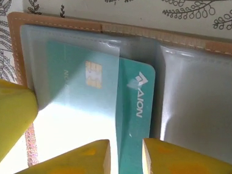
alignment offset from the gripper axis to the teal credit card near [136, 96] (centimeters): 0.4 to the right, 1.9 up
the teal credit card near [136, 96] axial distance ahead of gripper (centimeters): 0.9
